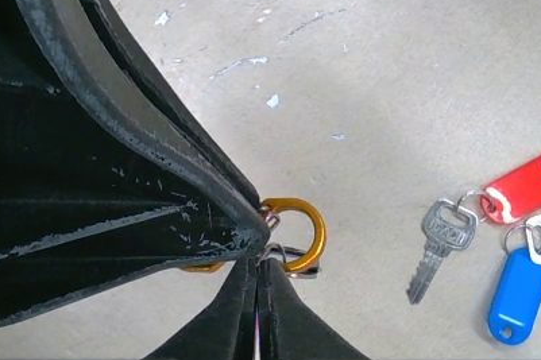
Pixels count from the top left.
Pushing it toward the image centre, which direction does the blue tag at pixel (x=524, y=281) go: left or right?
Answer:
Left.
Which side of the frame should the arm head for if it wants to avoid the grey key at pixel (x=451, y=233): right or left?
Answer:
Left.
